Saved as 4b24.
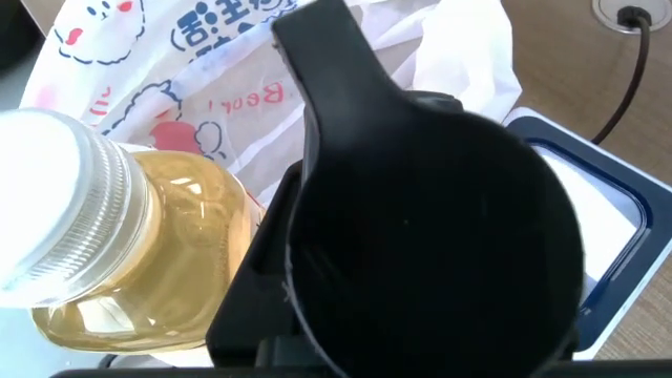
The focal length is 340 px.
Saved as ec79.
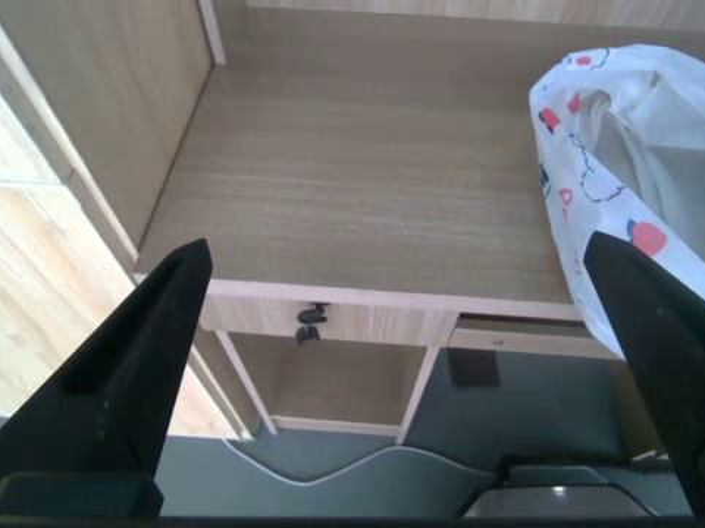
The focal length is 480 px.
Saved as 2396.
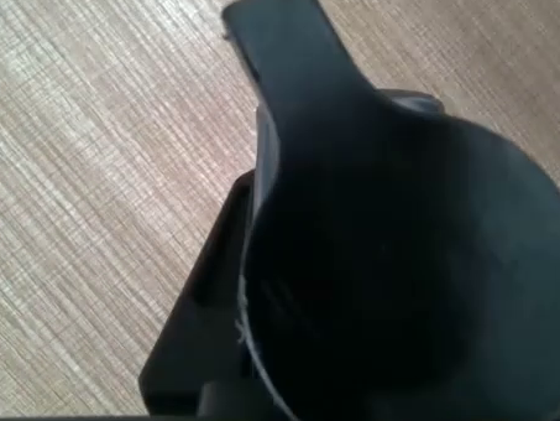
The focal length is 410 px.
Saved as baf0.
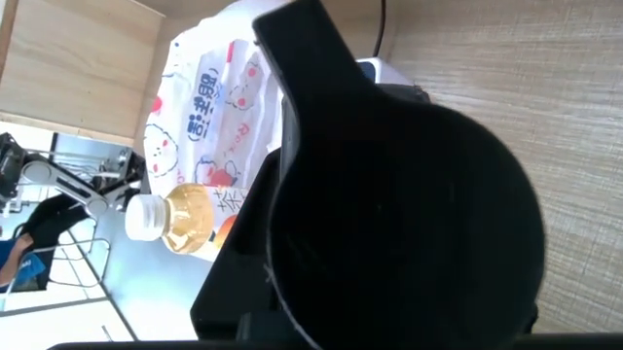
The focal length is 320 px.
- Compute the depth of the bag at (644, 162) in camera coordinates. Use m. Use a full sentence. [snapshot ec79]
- Relative to the camera, the bag at (644, 162) sits at a depth of 0.522m.
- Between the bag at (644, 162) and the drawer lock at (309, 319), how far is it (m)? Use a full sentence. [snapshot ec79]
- The Euclidean distance from the drawer lock at (309, 319) to the bag at (644, 162) measures 0.402m.
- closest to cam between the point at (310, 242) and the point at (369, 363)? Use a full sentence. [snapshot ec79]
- Of the point at (310, 242) and the point at (369, 363), the one in front from the camera's view is the point at (310, 242).
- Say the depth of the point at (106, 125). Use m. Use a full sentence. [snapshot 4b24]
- The point at (106, 125) appears at a camera distance of 0.247m.
